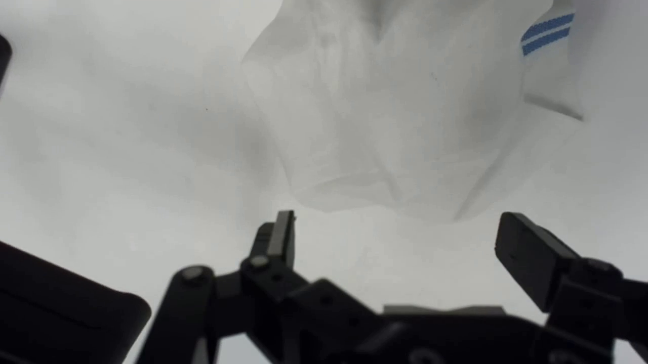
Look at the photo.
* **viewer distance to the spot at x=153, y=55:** 12.6 inches
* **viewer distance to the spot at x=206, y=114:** 13.4 inches
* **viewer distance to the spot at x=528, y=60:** 11.2 inches
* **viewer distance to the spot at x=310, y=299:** 3.6 inches
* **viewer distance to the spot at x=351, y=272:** 16.0 inches
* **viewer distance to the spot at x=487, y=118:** 12.2 inches
